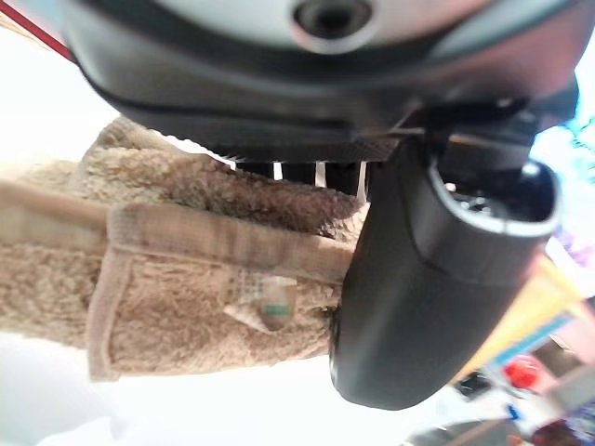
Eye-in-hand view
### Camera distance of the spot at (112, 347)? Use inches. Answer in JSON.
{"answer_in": 3.0}

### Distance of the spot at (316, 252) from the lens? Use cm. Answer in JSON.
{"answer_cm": 8.0}

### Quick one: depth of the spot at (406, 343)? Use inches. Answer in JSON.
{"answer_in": 2.7}

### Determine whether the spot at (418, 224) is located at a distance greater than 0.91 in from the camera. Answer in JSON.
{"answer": true}

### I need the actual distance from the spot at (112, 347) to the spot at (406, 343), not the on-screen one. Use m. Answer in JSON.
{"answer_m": 0.077}

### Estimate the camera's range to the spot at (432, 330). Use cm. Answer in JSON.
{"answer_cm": 6.4}

